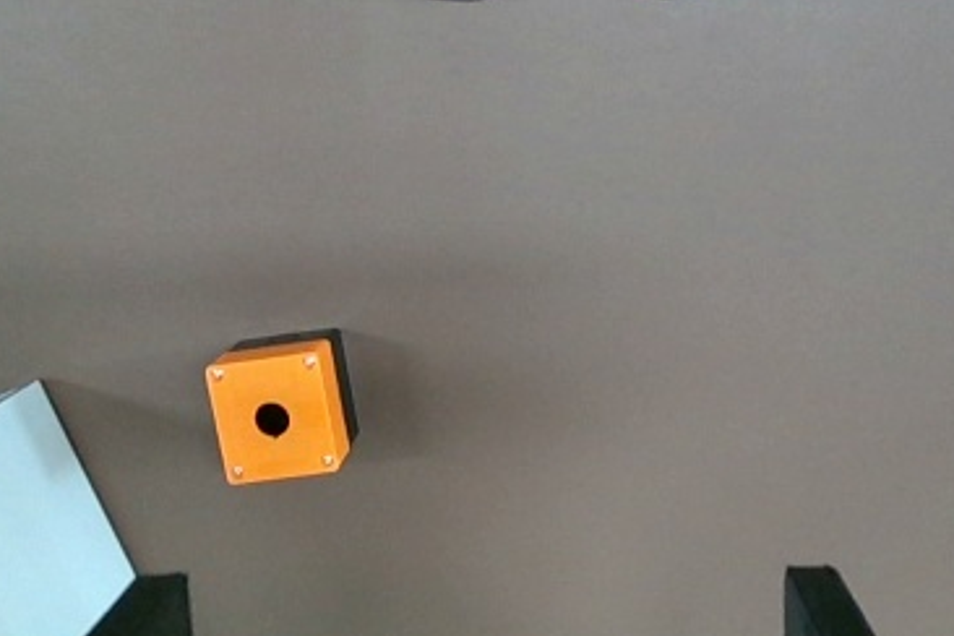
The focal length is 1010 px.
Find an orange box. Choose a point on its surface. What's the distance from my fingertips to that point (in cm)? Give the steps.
Where the fingertips would meet: at (489, 587), depth ≈ 16.4 cm
Orange box: at (280, 397), depth ≈ 62.6 cm
Forward = object depth - fingertip depth = 62.6 - 16.4 = 46.2 cm
Right of the fingertips ≈ -16.0 cm
Down from the fingertips ≈ 5.0 cm
Straight-line distance = √(forward² + right² + down²) = √(46.2² + (-16.0)² + 5.0²) = 49.1 cm
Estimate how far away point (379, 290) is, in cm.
67.9
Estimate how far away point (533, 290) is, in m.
0.677
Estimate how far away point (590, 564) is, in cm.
70.6
